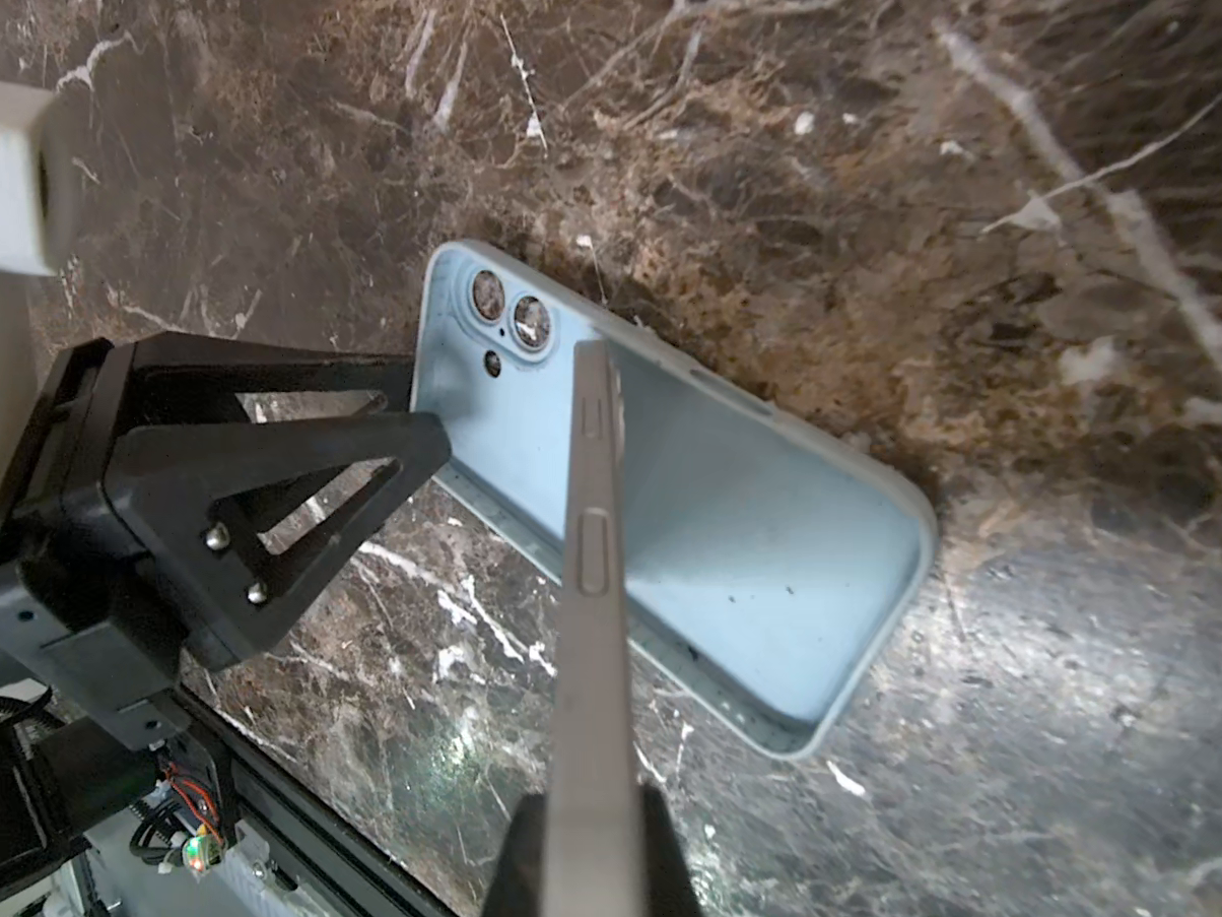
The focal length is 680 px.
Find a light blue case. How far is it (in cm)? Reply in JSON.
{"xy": [779, 535], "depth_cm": 15.5}
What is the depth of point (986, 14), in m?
0.118
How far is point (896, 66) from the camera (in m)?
0.127
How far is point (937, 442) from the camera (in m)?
0.137
